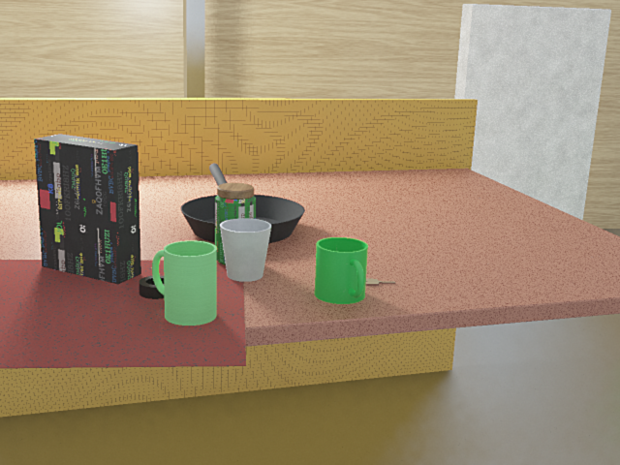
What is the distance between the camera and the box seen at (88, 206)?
1.23 metres.
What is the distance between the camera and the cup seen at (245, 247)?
1.25 metres.
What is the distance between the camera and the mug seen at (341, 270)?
1.19 metres.
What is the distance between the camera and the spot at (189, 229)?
1.56 metres.
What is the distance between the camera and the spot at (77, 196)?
1.24 metres.
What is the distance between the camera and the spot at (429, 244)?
1.51 metres.
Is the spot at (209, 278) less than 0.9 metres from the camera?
Nope.
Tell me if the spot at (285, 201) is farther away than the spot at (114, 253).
Yep.
